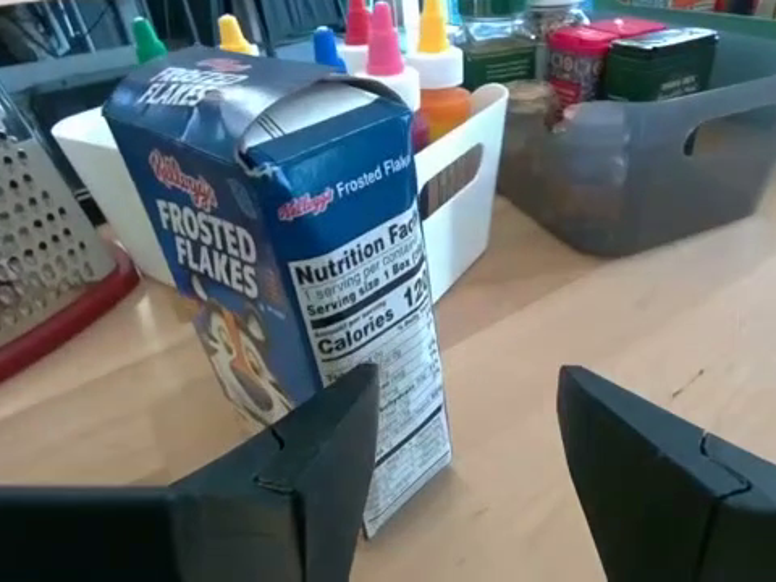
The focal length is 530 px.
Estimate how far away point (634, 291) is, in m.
0.252
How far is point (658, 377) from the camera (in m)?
0.207
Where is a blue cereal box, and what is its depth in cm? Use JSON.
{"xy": [264, 143], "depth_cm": 9.2}
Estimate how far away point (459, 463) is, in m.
0.182
